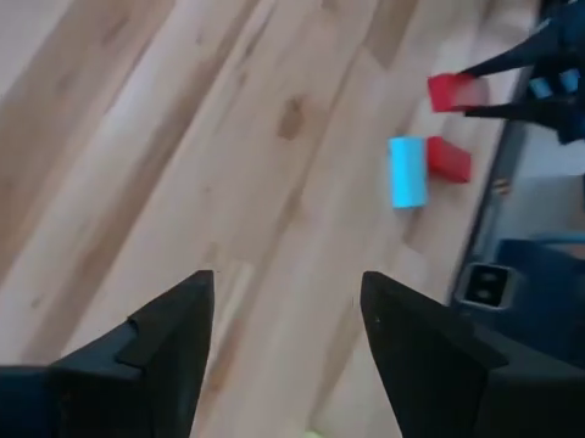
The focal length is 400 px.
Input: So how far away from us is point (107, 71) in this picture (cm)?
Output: about 20.9cm
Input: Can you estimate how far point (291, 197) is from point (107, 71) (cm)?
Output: about 14.4cm
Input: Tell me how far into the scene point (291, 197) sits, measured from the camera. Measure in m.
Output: about 0.289m
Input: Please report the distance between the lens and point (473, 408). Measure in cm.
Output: about 6.6cm
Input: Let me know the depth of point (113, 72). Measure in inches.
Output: about 8.3in
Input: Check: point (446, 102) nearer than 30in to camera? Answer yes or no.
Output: yes
